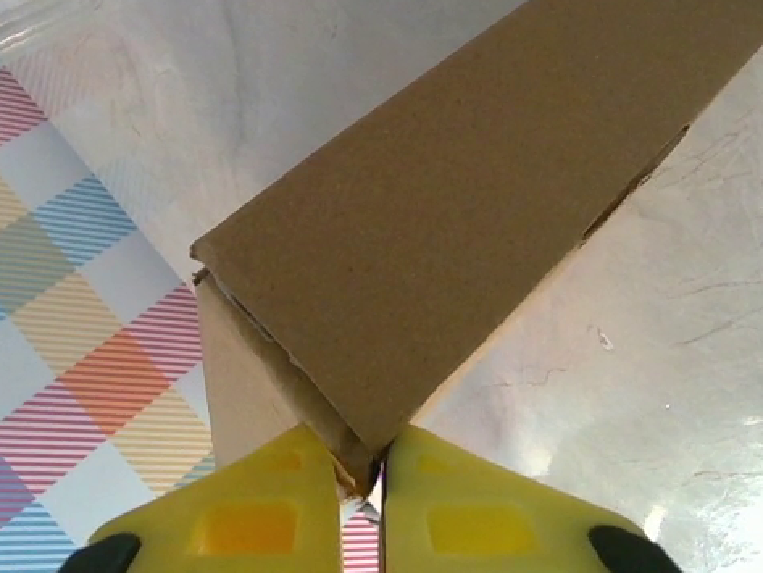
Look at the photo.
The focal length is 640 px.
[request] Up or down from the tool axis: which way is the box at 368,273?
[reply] up
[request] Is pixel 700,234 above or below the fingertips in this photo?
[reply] above
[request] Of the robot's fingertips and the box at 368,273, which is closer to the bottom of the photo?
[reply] the robot's fingertips
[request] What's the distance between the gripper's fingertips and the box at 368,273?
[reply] 2.8 centimetres
